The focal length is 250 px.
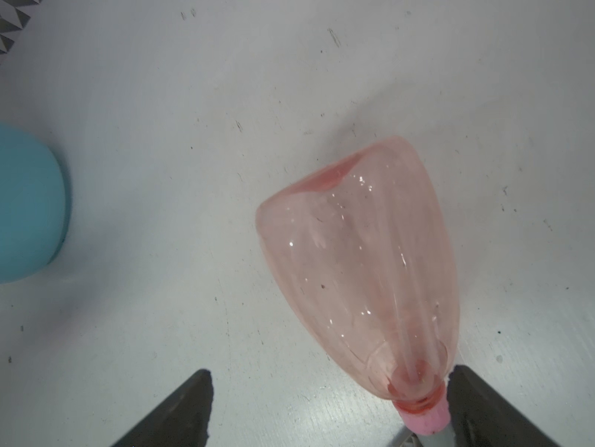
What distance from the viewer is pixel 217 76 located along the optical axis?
0.23m

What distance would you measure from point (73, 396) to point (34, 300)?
0.408 ft

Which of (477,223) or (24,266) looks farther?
(24,266)

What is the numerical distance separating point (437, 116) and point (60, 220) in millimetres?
386

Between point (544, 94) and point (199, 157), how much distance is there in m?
0.24

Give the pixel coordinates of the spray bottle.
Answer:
[357,263]

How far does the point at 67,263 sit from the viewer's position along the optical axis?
0.30 m

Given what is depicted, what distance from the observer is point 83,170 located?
0.30 m

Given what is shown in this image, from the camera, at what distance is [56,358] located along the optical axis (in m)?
0.31

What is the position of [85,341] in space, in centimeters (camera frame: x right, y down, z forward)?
(-23.2, 12.1, 28.6)

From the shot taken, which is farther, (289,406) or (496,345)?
(289,406)

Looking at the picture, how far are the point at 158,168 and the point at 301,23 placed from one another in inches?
6.85

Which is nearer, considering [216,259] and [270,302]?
[270,302]

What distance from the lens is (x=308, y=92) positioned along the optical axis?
18.7cm

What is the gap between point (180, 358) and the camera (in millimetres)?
228

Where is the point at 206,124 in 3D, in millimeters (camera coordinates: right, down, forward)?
(-79, -80, 228)

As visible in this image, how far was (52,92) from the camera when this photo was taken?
0.33 m

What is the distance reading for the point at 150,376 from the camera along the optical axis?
24.3cm
